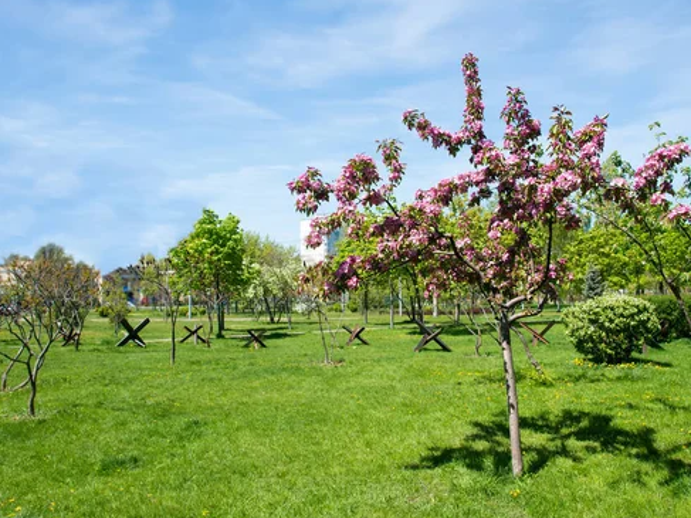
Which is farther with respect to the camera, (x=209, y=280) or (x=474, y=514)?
(x=209, y=280)

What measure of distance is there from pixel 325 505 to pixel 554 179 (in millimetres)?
5342

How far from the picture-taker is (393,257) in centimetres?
776

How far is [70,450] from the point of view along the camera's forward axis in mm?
10289

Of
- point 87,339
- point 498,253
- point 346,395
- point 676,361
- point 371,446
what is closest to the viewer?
point 498,253

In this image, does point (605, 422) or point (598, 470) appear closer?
point (598, 470)

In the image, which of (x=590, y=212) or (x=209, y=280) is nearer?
(x=590, y=212)

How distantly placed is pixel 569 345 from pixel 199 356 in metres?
17.0

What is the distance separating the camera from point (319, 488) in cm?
818

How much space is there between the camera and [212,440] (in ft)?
35.3

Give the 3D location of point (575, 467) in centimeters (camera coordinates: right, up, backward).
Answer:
(353, -320, -840)

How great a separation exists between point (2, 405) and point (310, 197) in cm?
1117

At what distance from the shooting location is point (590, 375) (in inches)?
602

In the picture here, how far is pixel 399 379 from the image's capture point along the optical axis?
16.5 metres

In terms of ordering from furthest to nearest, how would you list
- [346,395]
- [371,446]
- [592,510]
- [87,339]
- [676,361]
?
1. [87,339]
2. [676,361]
3. [346,395]
4. [371,446]
5. [592,510]

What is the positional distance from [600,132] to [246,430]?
28.2ft

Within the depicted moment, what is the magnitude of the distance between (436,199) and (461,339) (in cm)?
2344

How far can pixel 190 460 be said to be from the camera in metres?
9.66

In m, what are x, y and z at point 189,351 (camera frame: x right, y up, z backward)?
(-7.99, -4.73, -28.41)

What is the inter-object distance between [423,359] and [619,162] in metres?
13.3

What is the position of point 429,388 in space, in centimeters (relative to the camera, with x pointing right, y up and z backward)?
(226, -348, -1481)

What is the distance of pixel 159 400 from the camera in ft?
47.7

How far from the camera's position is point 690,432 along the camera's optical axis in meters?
9.47
